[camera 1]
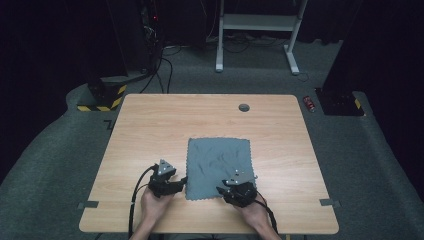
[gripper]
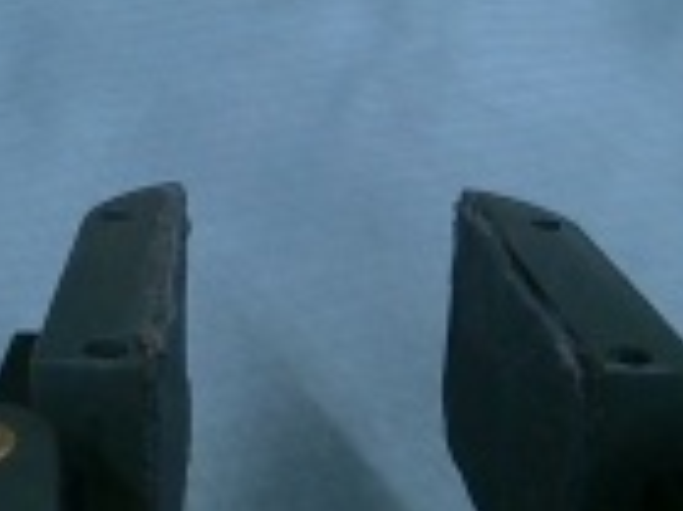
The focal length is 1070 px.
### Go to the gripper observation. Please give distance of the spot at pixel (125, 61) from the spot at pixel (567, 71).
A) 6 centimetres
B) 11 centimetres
A)

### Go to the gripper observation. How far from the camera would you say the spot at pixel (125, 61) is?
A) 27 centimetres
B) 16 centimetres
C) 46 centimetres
B)

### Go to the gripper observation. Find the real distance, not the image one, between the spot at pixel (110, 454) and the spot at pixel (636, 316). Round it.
4 centimetres

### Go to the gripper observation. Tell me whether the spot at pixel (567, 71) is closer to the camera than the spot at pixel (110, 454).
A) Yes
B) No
B)

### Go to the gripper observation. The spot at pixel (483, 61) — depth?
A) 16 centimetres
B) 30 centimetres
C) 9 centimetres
A)

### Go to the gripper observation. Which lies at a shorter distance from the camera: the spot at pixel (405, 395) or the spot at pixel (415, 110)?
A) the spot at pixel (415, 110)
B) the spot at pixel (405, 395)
B)

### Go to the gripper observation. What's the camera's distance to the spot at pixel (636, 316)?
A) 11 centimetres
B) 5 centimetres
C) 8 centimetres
C)

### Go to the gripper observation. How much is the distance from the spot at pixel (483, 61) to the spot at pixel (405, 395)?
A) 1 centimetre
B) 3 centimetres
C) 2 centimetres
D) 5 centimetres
D)

